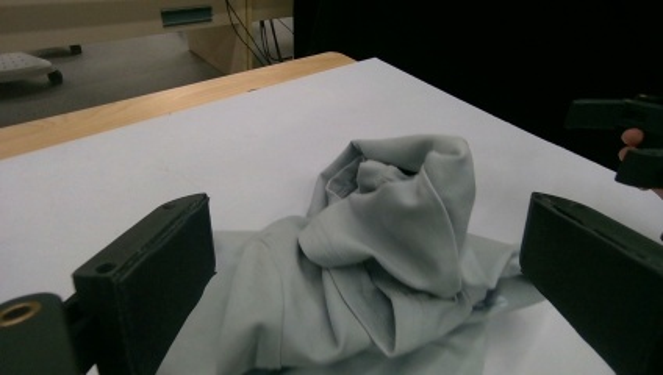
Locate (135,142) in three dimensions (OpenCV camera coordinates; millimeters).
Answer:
(-210, -48, 360)

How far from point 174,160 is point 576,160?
0.505 m

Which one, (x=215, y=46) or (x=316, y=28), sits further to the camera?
(x=215, y=46)

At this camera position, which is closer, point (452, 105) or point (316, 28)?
point (452, 105)

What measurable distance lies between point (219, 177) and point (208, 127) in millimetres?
91

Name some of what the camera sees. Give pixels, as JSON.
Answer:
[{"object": "cloth", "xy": [376, 258]}]

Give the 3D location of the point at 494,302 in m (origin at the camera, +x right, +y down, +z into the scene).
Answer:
(0.110, 0.077, 0.227)

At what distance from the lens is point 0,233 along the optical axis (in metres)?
0.261

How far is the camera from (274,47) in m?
1.704

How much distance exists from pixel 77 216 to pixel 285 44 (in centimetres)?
167.5

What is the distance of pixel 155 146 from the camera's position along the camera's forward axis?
36.3cm

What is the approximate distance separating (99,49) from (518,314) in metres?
2.112

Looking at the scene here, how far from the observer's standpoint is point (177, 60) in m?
1.728

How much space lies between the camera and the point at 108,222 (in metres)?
0.282

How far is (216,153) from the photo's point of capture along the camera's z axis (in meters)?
0.368

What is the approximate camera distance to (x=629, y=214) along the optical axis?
381mm

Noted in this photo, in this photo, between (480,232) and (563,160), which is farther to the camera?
(563,160)

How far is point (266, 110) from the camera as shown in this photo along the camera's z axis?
1.473 ft
